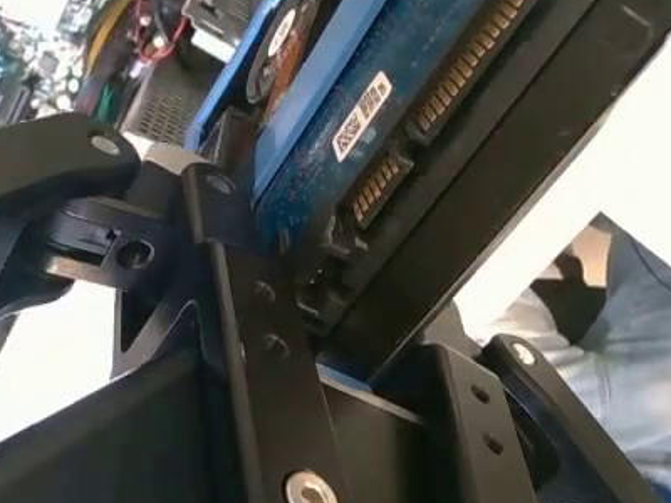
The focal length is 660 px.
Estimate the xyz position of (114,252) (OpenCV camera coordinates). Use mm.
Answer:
(-34, 0, 99)

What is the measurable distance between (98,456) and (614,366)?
1.04 meters

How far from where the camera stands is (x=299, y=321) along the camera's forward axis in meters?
0.09

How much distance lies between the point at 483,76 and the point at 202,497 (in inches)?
2.51

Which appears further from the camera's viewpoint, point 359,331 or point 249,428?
point 359,331

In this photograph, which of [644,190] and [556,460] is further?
[644,190]

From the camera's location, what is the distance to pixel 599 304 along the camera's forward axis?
42.42 inches

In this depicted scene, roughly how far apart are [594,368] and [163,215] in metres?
1.00

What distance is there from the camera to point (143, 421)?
0.233ft

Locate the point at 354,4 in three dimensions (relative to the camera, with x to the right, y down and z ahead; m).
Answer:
(0.003, -0.046, 0.120)

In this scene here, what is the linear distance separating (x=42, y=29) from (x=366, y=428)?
0.41 metres

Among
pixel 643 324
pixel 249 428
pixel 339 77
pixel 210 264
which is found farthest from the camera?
pixel 643 324

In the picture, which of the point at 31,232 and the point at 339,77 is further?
the point at 339,77

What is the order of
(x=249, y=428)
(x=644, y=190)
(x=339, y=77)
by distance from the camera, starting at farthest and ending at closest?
1. (x=644, y=190)
2. (x=339, y=77)
3. (x=249, y=428)

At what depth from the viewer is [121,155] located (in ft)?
0.33

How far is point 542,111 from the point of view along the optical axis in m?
0.09

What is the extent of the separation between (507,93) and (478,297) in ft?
1.72

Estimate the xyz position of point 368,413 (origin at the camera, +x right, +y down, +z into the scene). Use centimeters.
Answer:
(0.4, 2.2, 9.3)

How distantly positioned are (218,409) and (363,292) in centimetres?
3.7

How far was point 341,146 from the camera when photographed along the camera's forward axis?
10.9 cm

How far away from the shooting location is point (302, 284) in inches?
4.19

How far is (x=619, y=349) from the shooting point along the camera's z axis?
1.01 meters

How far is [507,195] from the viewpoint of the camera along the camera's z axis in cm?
9.4
